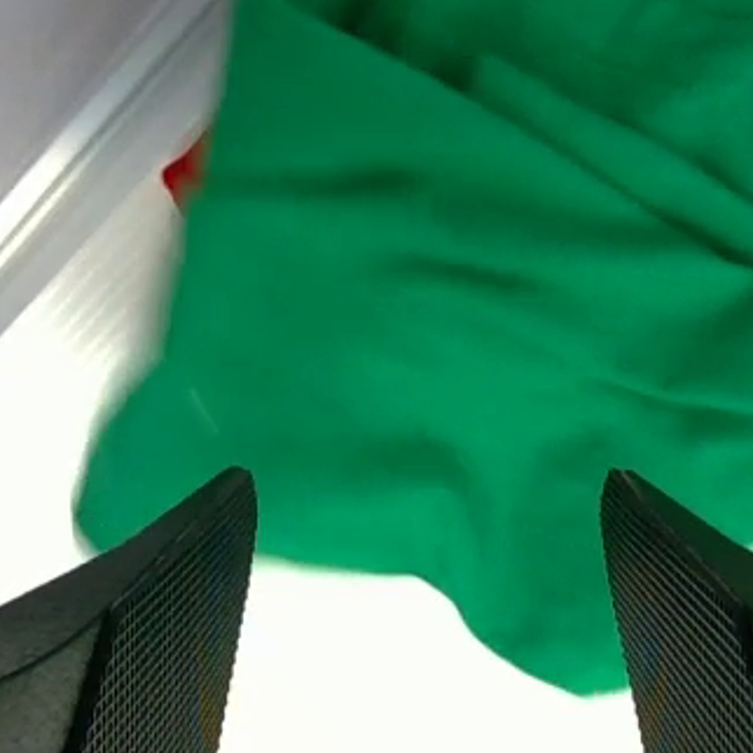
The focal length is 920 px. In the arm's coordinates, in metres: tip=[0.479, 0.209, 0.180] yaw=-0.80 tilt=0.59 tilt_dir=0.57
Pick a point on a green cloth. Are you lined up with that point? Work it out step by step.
Green cloth: pixel (562, 202)
Going straight down, the gripper lands at: (379, 341)
Offset right in the image ≈ 0.045 m
Offset up in the image ≈ 0.037 m
Image right, in the arm's axes = (cos(yaw), sin(yaw)) = (cos(-0.80), sin(-0.80)) = (0.697, -0.717)
Image up, in the arm's axes = (-sin(yaw), cos(yaw)) = (0.717, 0.697)
Move = offset right × image right + offset up × image up = 0.045 × (0.697, -0.717) + 0.037 × (0.717, 0.697) = (0.058, -0.006) m
Target = tip + move = (0.479, 0.209) + (0.058, -0.006) = (0.537, 0.203) m
Length of the move = √(0.058² + (-0.006)²) = 0.058 m
Lined up (within 0.02 m)? 0.058 ≥ 0.02, so no
